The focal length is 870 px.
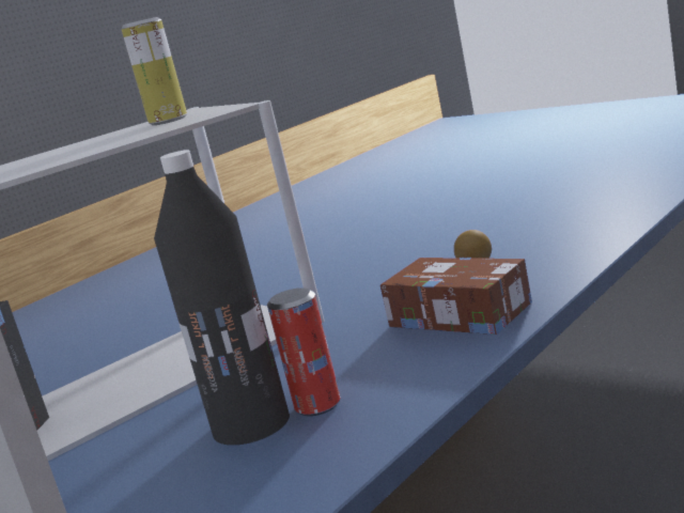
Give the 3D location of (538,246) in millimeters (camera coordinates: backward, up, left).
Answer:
(-1333, 15, -299)

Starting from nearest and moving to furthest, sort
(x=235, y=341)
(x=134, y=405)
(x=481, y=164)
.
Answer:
(x=235, y=341), (x=134, y=405), (x=481, y=164)

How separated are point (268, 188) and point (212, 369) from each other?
1266 millimetres

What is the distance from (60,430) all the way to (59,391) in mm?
133

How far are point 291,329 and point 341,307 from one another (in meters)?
0.35

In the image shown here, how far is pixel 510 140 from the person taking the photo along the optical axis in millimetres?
2131

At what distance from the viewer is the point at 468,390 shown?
93.5cm

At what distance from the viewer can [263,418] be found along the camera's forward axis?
0.93m

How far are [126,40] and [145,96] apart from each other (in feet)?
0.25

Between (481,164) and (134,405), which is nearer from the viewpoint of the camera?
(134,405)

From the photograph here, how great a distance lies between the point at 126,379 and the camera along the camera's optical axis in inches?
46.03

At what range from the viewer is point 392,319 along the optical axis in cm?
114.7

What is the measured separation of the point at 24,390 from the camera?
41.74 inches

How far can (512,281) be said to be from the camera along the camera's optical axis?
1.08m

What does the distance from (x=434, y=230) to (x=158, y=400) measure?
2.101 ft

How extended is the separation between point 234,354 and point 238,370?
18 mm

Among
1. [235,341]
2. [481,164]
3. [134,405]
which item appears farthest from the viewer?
[481,164]

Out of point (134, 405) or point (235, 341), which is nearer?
point (235, 341)

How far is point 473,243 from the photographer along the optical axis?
4.176ft

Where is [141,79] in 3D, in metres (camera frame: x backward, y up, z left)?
(-1.144, 0.231, 0.262)

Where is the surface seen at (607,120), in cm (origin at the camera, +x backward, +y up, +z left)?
(-210.3, 32.8, -64.0)

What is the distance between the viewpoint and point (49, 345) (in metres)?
1.41
